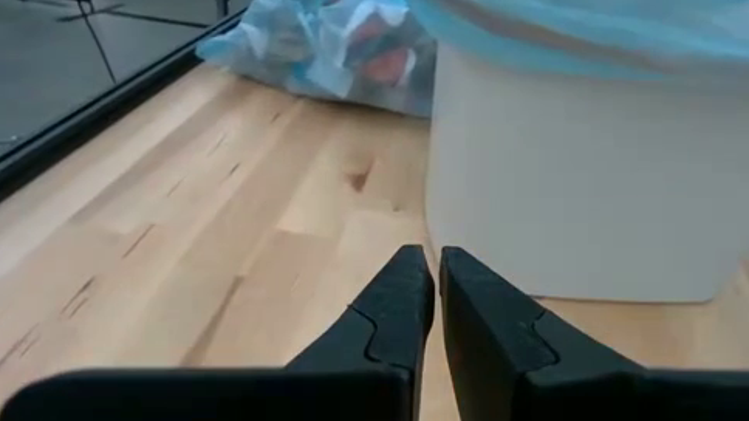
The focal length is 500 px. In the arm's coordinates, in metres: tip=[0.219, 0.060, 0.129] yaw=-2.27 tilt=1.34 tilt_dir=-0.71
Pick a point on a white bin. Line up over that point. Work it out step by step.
White bin: at (612, 184)
Where the gripper would land: below the image
Offset right in the image ≈ 0.099 m
Offset up in the image ≈ 0.123 m
Image right, in the arm's axes = (cos(yaw), sin(yaw)) = (cos(-2.27), sin(-2.27)) = (-0.644, -0.765)
Image up, in the arm's axes = (-sin(yaw), cos(yaw)) = (0.765, -0.644)
Move = offset right × image right + offset up × image up = 0.099 × (-0.644, -0.765) + 0.123 × (0.765, -0.644) = (0.030, -0.155) m
New position = tip + move = (0.219, 0.060) + (0.030, -0.155) = (0.249, -0.095) m
Distance to move = √(0.030² + (-0.155)²) = 0.158 m
Lined up to begin with (within 0.02 m)? 0.158 ≥ 0.02, so no
